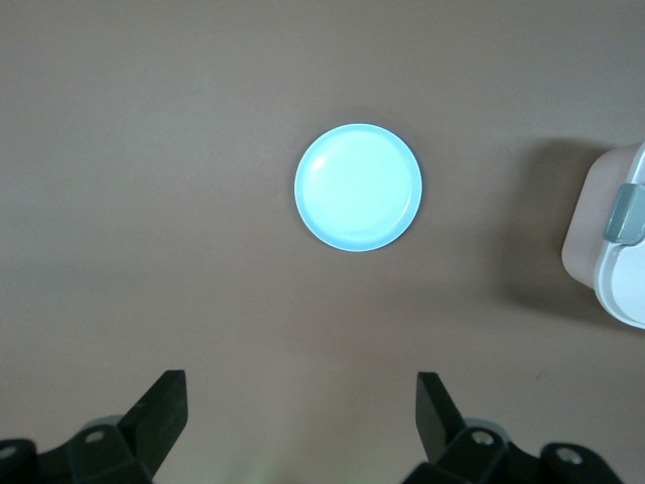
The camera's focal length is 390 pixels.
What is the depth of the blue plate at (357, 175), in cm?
56.8
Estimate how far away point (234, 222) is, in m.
0.615
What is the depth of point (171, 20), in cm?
57.4
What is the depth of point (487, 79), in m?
0.553
